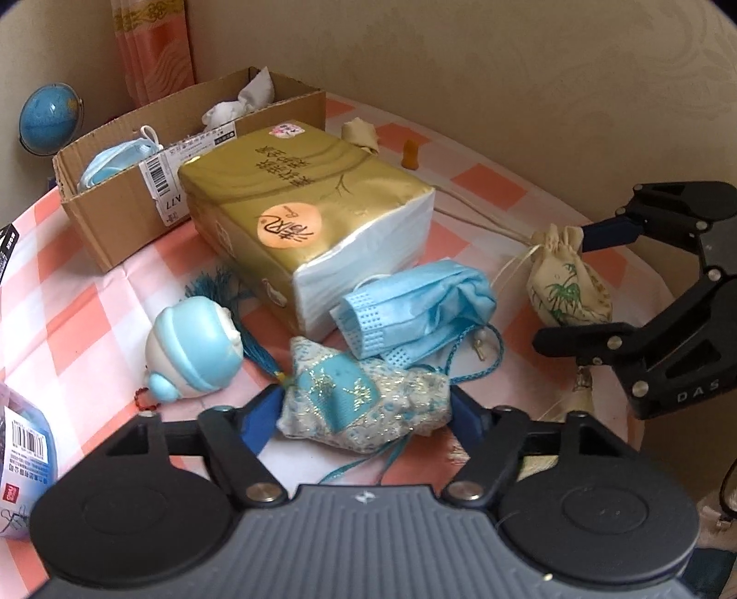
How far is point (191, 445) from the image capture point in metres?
0.085

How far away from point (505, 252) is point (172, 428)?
227 mm

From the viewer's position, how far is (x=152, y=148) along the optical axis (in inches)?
9.23

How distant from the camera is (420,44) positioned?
0.284 meters

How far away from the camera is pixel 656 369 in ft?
0.319

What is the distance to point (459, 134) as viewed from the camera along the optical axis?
12.99 inches

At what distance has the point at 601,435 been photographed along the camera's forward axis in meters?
0.073

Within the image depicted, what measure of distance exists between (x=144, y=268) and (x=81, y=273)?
0.228 ft

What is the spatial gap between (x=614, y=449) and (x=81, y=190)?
1.134ft

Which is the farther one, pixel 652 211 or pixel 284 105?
pixel 284 105

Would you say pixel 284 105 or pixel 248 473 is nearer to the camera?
pixel 248 473

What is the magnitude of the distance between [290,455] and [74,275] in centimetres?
22.7

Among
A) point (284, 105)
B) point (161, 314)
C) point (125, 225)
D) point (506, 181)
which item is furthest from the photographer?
point (506, 181)

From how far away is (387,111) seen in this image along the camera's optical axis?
369 millimetres

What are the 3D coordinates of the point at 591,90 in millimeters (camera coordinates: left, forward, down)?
(-195, 200, -189)

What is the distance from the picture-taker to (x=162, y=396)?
0.437 ft

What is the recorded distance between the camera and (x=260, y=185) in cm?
16.3

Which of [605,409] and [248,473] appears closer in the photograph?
[248,473]

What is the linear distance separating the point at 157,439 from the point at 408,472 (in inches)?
4.23

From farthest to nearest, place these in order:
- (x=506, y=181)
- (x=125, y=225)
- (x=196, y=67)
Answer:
(x=196, y=67) → (x=506, y=181) → (x=125, y=225)

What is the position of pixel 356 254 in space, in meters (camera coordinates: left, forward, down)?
(0.004, 0.154, -0.025)

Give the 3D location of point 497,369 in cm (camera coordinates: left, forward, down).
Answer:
(-7.1, 17.4, 3.2)

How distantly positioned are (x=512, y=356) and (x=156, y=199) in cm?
25.1
